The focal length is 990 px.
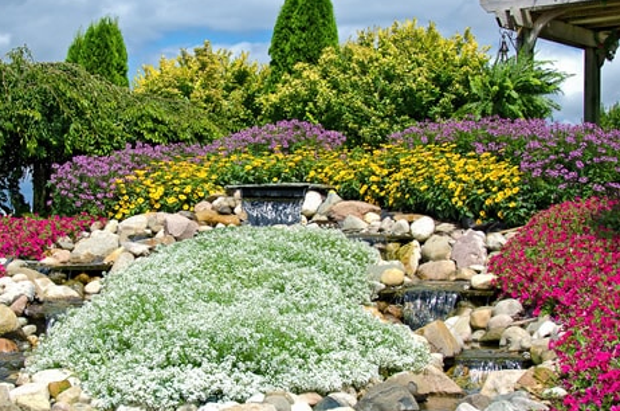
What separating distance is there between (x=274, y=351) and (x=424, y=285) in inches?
123

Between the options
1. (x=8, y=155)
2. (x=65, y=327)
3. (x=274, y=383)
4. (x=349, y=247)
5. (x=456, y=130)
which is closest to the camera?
(x=274, y=383)

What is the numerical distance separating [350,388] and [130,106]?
10005mm

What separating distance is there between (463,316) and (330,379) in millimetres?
2482

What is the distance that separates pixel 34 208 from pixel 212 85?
6.63 m

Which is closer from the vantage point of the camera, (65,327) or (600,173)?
(65,327)

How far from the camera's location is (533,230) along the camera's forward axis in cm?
1121

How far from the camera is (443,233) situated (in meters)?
12.3

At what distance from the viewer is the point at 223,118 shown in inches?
828

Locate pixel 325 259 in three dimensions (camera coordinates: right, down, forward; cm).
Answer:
(16, 57, 1050)

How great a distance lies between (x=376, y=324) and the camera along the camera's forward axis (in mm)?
8984

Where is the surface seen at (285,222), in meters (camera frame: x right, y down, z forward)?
(-0.34, 0.23, 13.45)

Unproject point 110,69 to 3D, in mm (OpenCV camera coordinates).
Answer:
(-4402, -3019, 21745)

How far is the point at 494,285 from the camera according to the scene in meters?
10.4

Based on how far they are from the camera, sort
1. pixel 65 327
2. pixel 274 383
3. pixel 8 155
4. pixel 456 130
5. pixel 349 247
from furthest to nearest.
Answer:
1. pixel 8 155
2. pixel 456 130
3. pixel 349 247
4. pixel 65 327
5. pixel 274 383

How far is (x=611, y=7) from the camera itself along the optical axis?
50.4 ft

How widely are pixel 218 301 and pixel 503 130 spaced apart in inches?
230

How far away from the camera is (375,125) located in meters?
18.3

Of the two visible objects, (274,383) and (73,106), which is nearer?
(274,383)

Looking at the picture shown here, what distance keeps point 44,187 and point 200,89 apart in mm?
5725

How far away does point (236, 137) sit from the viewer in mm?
15452

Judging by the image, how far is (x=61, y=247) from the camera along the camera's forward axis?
13188mm

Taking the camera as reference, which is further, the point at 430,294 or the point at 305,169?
the point at 305,169
